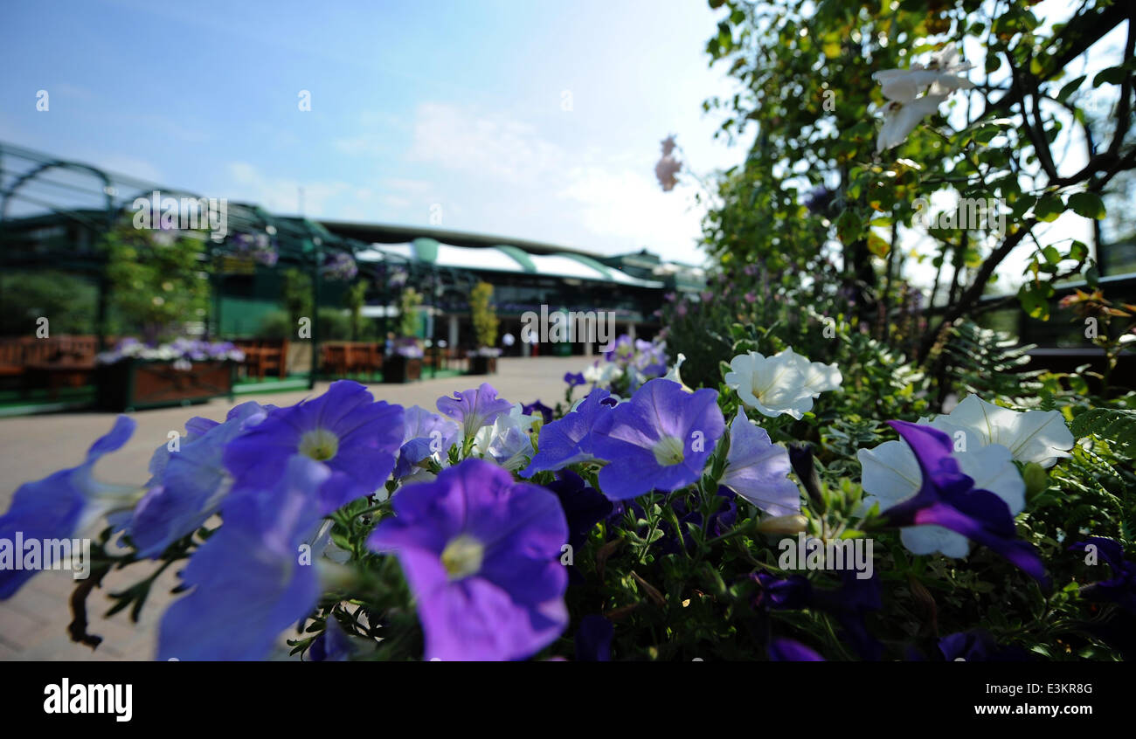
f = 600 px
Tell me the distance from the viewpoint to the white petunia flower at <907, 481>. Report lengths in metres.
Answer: 0.259
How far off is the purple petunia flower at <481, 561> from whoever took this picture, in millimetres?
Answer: 232
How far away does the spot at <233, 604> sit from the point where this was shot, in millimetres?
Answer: 223
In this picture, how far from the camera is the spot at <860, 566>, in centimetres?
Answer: 25.1
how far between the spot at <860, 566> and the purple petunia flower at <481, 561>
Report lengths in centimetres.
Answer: 15.7
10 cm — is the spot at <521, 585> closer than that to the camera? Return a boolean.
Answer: false
